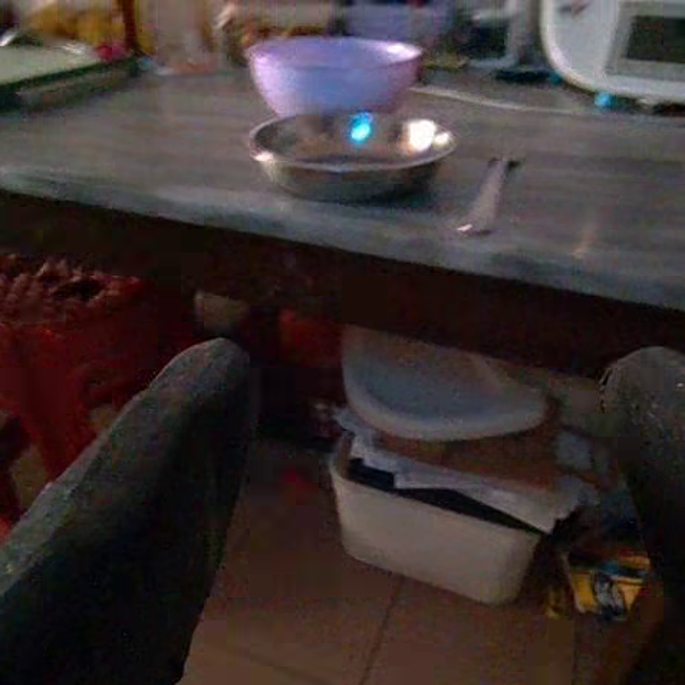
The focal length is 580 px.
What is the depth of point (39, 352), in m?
0.674
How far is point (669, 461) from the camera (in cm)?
7.8
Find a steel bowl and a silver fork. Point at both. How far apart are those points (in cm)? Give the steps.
Steel bowl: pixel (316, 168), depth ≈ 34.6 cm
Silver fork: pixel (481, 214), depth ≈ 35.7 cm
Gap across the image ≈ 10.4 cm
Depth gap = 35.7 - 34.6 = 1.1 cm
Total distance = sqrt(gap across the image^2 + depth gap^2) = sqrt(10.4^2 + 1.1^2) = 10.5 cm
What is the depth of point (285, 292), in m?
0.384
